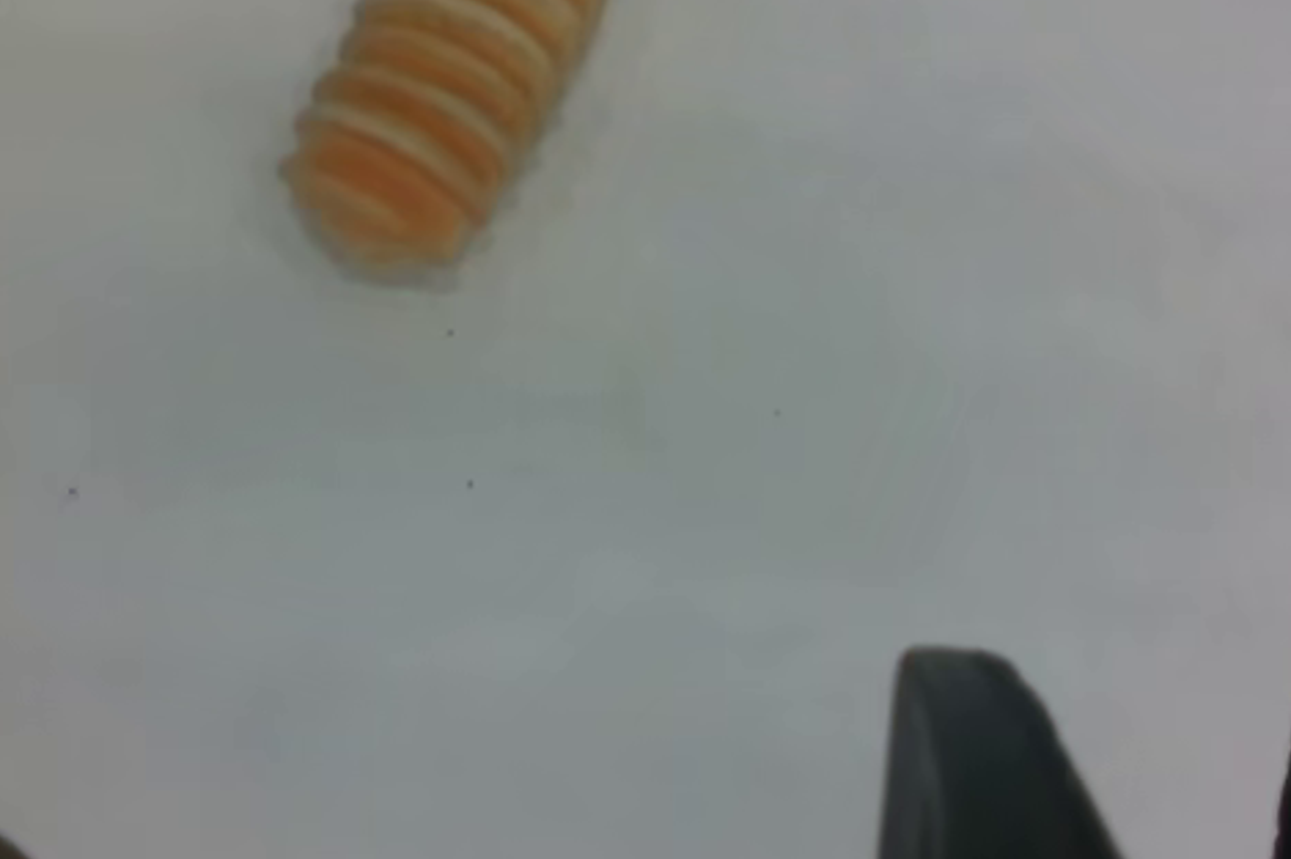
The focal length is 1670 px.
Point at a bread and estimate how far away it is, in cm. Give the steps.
Position in the image: (457, 50)
Opposite edges: (359, 5), (555, 109)
Span in pixels = sqrt((555 - 359)^2 + (109 - 5)^2) = 222 px
Real span: about 6.3 cm
Distance = focal length * real span / span in pixels = 1670 * 6.3 / 222 = 47.4 cm
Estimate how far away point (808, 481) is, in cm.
44.9
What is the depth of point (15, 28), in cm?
51.1
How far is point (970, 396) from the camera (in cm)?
46.0
